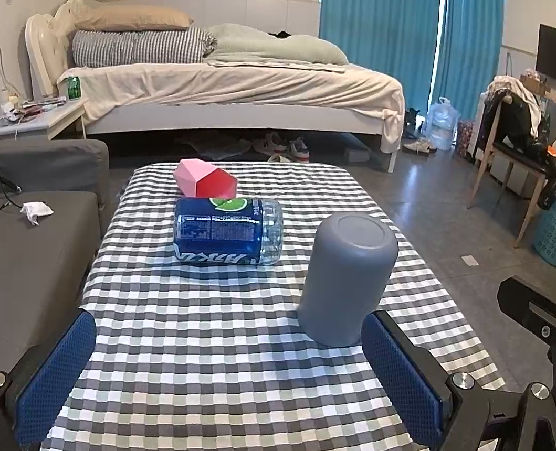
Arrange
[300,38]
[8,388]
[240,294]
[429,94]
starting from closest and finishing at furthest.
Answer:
1. [8,388]
2. [240,294]
3. [300,38]
4. [429,94]

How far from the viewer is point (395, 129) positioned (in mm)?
1812

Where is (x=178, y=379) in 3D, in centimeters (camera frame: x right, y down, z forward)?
(-7.3, 12.1, 22.3)

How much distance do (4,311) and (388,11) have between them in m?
3.848

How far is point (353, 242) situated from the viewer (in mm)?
233

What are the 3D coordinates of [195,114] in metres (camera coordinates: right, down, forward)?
(-0.416, -0.582, 1.570)

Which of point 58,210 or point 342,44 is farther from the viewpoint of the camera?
point 342,44

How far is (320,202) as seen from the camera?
496 mm

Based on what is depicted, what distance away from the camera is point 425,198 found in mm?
1779

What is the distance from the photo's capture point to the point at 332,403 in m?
0.223

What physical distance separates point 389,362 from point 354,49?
3546 mm

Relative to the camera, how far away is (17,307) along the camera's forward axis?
0.459 m

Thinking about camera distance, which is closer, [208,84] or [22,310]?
[22,310]

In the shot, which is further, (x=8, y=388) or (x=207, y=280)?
(x=207, y=280)

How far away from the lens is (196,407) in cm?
20.6

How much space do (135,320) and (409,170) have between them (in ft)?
7.227

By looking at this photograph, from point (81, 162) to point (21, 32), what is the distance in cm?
109.4

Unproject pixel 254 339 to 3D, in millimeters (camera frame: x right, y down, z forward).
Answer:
(-18, 100, 271)

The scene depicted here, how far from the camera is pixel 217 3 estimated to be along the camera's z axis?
2476 mm

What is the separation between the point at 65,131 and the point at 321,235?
150.6 centimetres

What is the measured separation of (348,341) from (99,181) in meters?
0.889

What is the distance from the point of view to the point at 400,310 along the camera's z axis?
1.036ft

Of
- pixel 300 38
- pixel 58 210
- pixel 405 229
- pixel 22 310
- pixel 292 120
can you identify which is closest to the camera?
pixel 22 310
